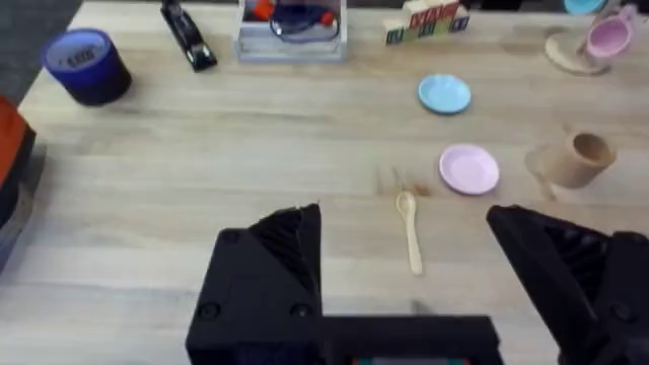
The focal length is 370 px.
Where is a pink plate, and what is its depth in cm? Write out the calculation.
Location: (470, 171)
Endpoints: (439, 169), (498, 169)
Apparent size = 498 − 439 = 59 px
Physical size ≈ 7.9 cm
Depth = focal length × physical size ÷ apparent size = 370 × 7.9 ÷ 59 = 49.5 cm
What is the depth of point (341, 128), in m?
0.55
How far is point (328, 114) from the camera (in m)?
0.56
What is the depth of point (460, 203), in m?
0.48
